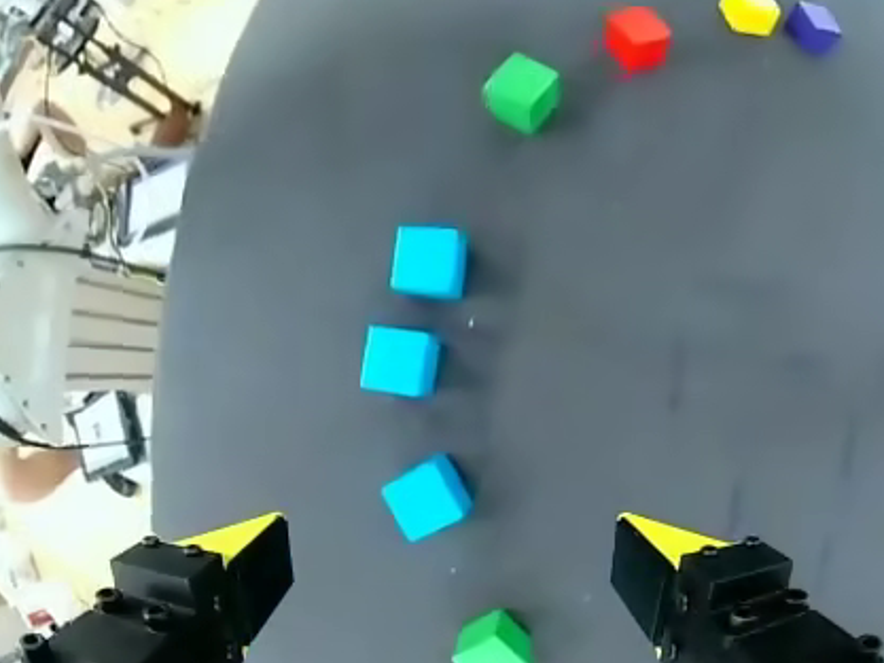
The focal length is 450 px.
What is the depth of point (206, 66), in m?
1.15
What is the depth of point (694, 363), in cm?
21.2
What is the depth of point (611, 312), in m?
0.22
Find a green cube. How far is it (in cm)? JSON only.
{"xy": [522, 94], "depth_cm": 20.2}
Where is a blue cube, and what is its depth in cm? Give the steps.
Pixel: (427, 500)
Edges: (411, 468), (444, 528)
Size in the image = sqrt((444 - 411)^2 + (528 - 468)^2) = 68 px
True size: about 3.2 cm
Distance = focal length * true size / size in the image = 450 * 3.2 / 68 = 21.2 cm
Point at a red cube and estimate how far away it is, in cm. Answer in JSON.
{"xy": [634, 30], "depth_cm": 19.2}
